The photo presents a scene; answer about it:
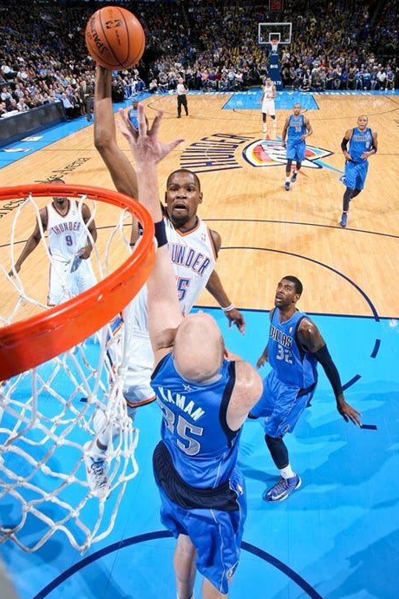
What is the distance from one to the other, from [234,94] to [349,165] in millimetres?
17513

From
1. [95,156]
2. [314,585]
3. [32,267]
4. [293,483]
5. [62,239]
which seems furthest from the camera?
[95,156]

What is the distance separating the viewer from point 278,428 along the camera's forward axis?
318 centimetres

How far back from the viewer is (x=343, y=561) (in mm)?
2910

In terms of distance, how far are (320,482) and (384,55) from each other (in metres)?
25.2

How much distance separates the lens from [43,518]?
2.12 meters

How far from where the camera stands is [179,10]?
28.6 m

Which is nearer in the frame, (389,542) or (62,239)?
(389,542)

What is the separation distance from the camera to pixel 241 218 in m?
8.09

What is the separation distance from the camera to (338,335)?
496cm

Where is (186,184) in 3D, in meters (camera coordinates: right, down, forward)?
(-0.09, -0.78, 3.13)

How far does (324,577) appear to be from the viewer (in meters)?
2.83

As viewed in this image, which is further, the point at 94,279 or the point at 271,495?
the point at 94,279

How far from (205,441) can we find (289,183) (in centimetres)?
815

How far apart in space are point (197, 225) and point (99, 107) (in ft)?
4.11

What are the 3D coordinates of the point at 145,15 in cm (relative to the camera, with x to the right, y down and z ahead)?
(-330, -1732, 2818)

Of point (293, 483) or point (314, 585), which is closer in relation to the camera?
point (314, 585)

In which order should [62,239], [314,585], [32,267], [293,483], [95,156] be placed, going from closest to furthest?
[314,585], [293,483], [62,239], [32,267], [95,156]

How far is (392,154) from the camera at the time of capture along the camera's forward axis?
456 inches

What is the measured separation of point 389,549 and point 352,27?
29.0 metres

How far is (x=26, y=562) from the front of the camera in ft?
9.71

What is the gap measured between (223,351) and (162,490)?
2.88ft

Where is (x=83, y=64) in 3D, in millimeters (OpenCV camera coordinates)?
(-5864, -11885, 23433)
